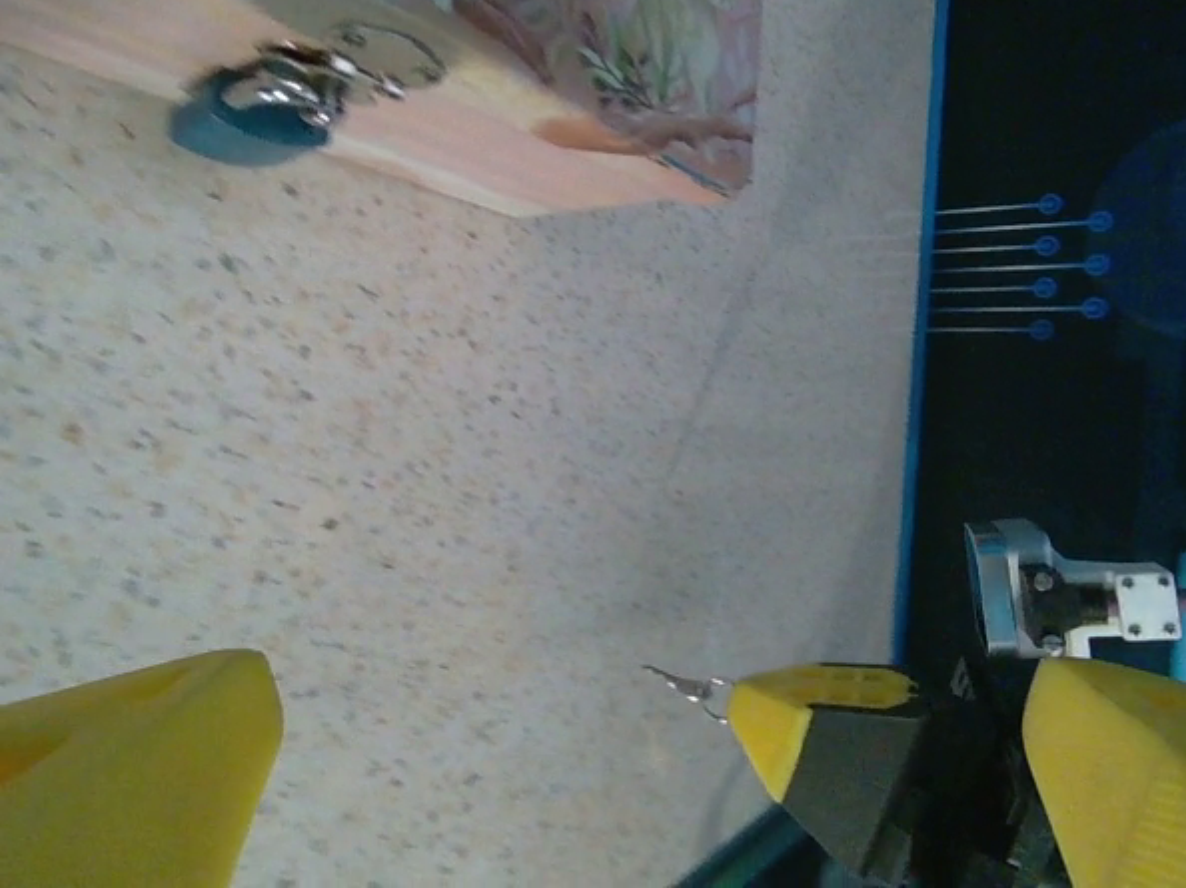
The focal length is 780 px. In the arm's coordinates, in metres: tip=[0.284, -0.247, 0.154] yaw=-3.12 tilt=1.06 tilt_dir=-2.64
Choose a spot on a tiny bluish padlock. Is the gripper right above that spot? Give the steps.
Tiny bluish padlock: pixel (248, 114)
Going straight down, the gripper lands at: (114, 541)
Offset right in the image ≈ 0.010 m
Offset up in the image ≈ 0.089 m
Image right, in the arm's axes = (cos(yaw), sin(yaw)) = (cos(-3.12), sin(-3.12)) = (-1.000, -0.022)
Image up, in the arm's axes = (-sin(yaw), cos(yaw)) = (0.022, -1.000)
Move = offset right × image right + offset up × image up = 0.010 × (-1.000, -0.022) + 0.089 × (0.022, -1.000) = (-0.008, -0.089) m
New position = tip + move = (0.284, -0.247) + (-0.008, -0.089) = (0.276, -0.336) m
Distance to move = √((-0.008)² + (-0.089)²) = 0.089 m
Lined up (within 0.02 m)? 0.089 ≥ 0.02, so no
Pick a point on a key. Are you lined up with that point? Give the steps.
Key: pixel (687, 685)
Going straight down, the gripper lands at: (114, 541)
Offset right in the image ≈ 0.245 m
Offset up in the image ≈ -0.118 m
Image right, in the arm's axes = (cos(yaw), sin(yaw)) = (cos(-3.12), sin(-3.12)) = (-1.000, -0.022)
Image up, in the arm's axes = (-sin(yaw), cos(yaw)) = (0.022, -1.000)
Move = offset right × image right + offset up × image up = 0.245 × (-1.000, -0.022) + (-0.118) × (0.022, -1.000) = (-0.248, 0.113) m
New position = tip + move = (0.284, -0.247) + (-0.248, 0.113) = (0.036, -0.134) m
Distance to move = √((-0.248)² + 0.113²) = 0.273 m
Lined up (within 0.02 m)? 0.273 ≥ 0.02, so no
